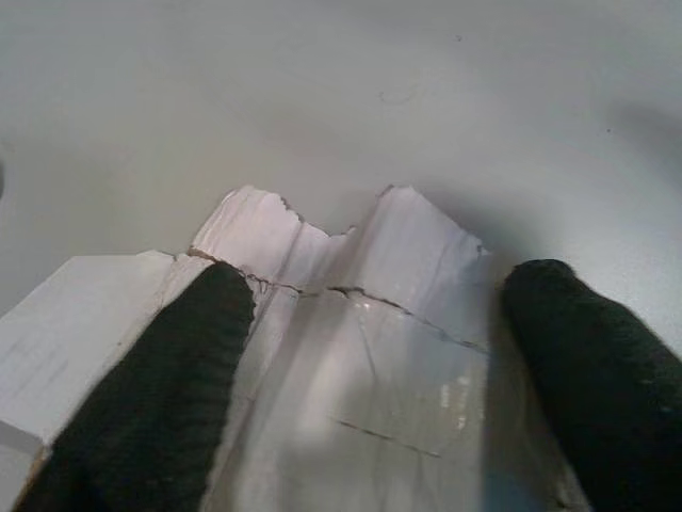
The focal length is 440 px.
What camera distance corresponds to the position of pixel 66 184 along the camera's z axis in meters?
0.12

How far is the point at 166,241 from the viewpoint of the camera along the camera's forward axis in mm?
114

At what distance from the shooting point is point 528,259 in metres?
0.10

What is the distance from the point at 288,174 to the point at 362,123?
2.7 centimetres

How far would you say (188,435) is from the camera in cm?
6.2

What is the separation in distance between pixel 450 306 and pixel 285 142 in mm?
67

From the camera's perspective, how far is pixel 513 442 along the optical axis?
78 mm

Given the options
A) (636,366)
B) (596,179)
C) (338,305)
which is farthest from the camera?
(596,179)

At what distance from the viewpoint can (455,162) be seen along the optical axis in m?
0.12

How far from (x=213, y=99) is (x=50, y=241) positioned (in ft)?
0.20

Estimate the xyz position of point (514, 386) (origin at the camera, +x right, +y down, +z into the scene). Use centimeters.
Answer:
(3.2, 2.4, 8.2)

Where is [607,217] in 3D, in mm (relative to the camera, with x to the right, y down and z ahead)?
(66, -10, 108)

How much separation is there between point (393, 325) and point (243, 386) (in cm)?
3.1

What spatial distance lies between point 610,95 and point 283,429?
4.87 inches

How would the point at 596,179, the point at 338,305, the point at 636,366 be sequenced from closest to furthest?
the point at 636,366
the point at 338,305
the point at 596,179

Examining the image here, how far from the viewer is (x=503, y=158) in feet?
0.38

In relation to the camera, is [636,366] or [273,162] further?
[273,162]

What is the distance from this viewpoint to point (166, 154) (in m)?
0.12

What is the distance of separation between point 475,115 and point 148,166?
9.4cm

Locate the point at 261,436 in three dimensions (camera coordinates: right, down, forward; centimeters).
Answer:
(-1.4, 3.1, 7.5)

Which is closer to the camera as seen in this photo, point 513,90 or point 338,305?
point 338,305

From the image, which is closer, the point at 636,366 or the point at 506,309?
the point at 636,366

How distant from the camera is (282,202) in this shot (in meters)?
0.11
